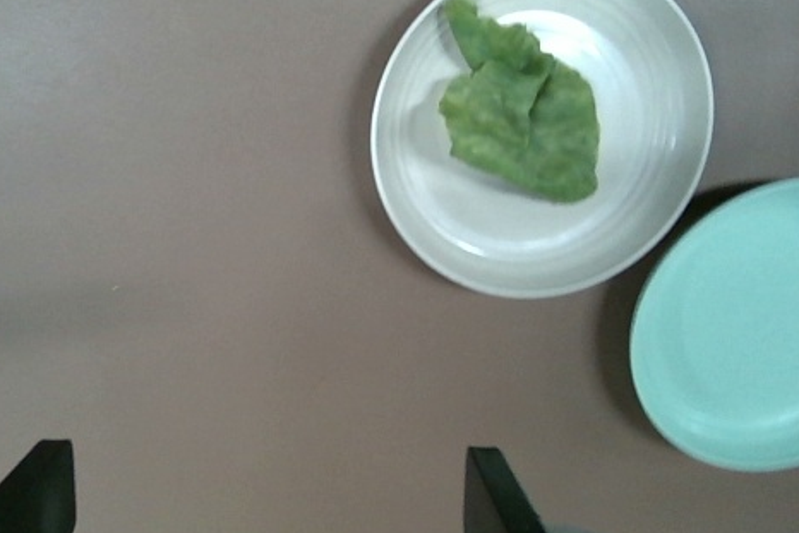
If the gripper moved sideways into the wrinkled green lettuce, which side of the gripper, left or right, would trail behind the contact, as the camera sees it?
Left.
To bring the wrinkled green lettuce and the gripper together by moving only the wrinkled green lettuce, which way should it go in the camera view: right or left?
Left.
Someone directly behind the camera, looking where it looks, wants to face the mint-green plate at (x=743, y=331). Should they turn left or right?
Right.
